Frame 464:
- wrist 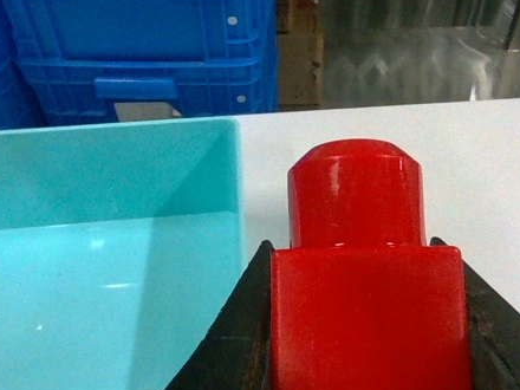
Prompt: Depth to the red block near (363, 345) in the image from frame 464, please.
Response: 2.9 in

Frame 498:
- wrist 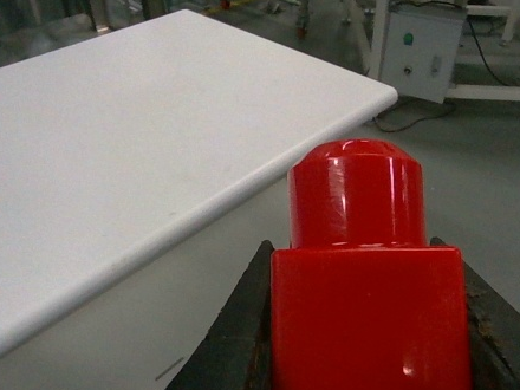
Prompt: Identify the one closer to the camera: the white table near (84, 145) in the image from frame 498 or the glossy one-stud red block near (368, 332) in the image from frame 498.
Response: the glossy one-stud red block

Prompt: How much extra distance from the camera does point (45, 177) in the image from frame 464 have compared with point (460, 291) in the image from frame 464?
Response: 13.5 in

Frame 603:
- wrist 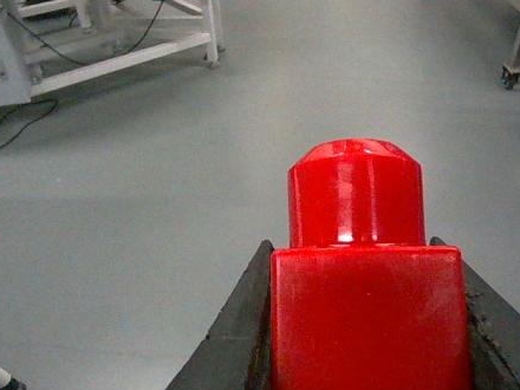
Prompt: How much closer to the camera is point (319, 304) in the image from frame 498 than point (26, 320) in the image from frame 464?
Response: 11.9 in

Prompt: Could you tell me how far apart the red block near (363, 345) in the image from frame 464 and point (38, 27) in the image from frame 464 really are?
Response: 25.1 in

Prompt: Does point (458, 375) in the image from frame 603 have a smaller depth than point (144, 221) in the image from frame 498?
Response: yes

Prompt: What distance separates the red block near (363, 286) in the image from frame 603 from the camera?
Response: 2.9 in

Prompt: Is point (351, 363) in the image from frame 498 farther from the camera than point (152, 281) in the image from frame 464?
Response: no

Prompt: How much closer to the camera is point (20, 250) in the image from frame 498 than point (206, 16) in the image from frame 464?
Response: 5.0 in

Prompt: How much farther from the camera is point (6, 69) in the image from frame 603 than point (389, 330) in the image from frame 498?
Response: 66.6 in

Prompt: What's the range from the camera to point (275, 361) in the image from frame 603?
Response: 3.0 in

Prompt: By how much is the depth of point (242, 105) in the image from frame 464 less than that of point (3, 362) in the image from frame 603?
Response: 22.2 in

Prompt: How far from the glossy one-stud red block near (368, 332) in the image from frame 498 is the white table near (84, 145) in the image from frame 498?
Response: 22.0 in

